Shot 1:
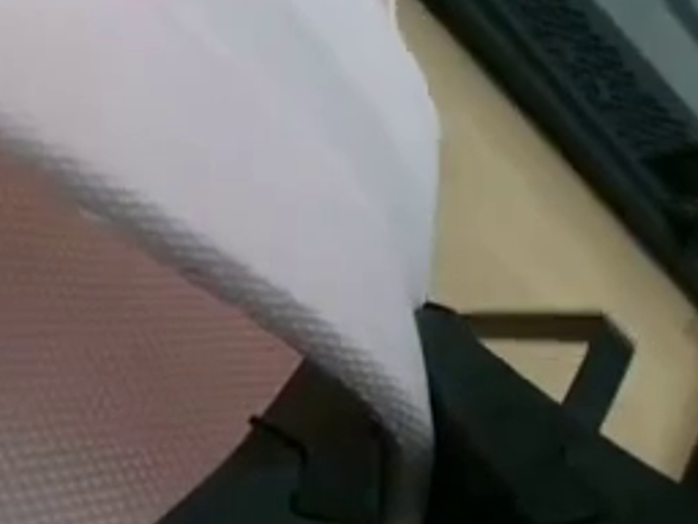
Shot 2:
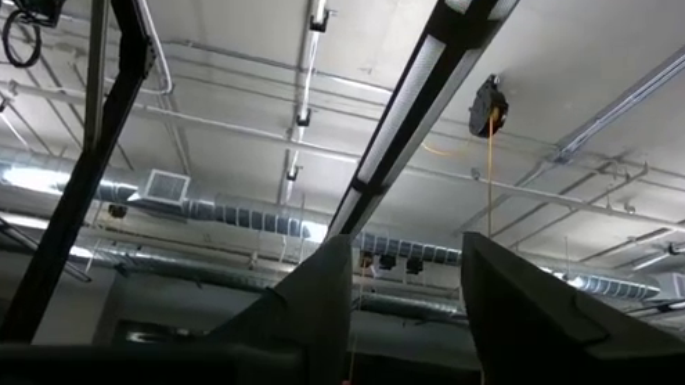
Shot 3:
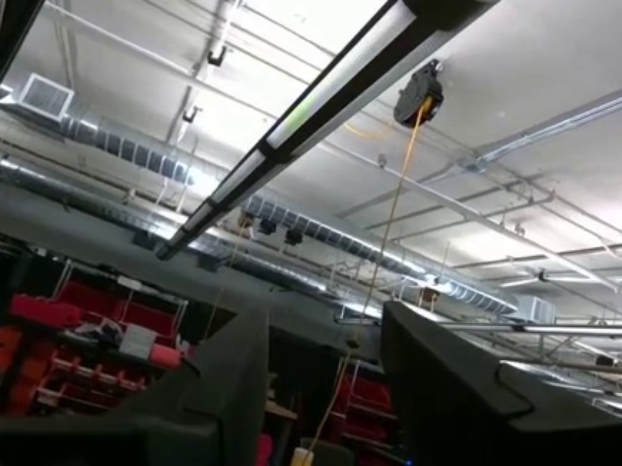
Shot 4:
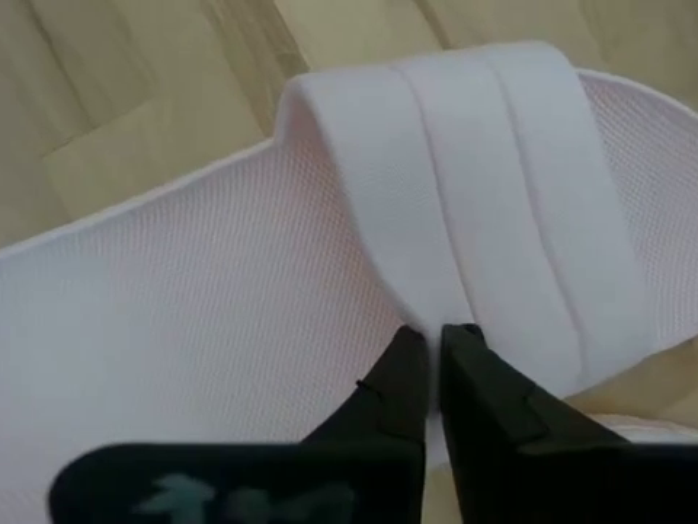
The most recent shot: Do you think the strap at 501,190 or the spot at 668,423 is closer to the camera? the strap at 501,190
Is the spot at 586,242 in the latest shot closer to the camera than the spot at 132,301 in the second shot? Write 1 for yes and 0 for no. 1
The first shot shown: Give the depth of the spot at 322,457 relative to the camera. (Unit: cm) approximately 6.9 cm
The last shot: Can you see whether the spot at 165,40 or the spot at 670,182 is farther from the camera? the spot at 165,40
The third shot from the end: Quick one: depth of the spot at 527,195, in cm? approximately 369.0 cm
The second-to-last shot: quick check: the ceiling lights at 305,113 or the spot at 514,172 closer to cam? the ceiling lights at 305,113
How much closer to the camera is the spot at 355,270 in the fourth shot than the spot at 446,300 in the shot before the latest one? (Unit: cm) 545.3 cm
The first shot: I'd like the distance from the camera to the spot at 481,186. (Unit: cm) approximately 40.3 cm
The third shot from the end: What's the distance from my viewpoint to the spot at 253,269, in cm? approximately 533.5 cm
